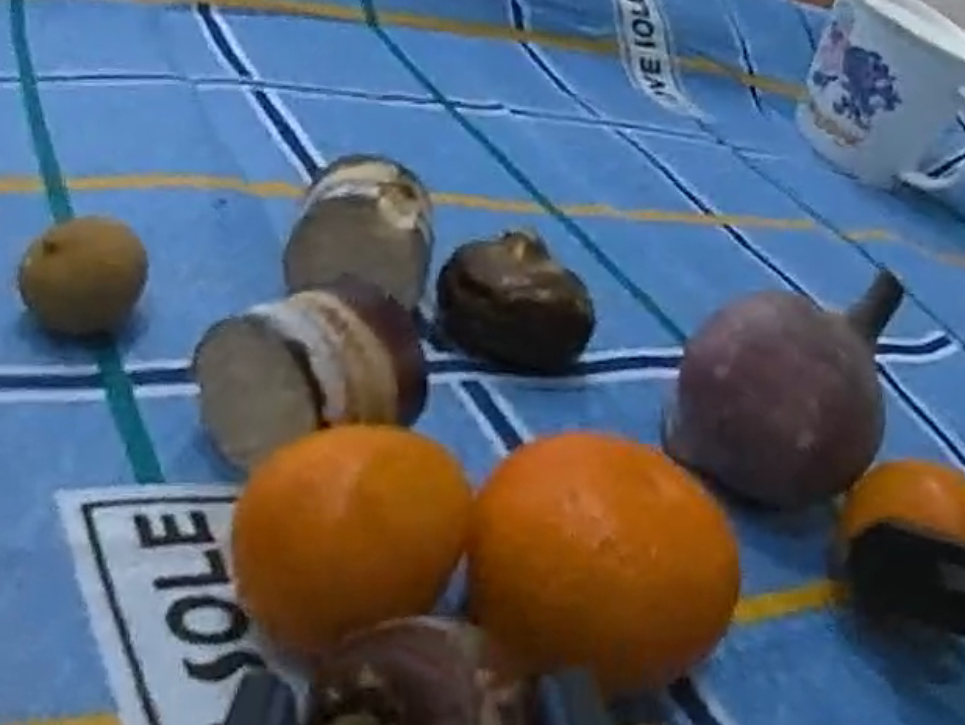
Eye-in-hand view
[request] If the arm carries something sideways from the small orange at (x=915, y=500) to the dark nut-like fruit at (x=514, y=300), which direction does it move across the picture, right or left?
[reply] left
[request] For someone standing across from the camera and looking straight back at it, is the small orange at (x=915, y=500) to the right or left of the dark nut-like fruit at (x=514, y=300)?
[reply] left
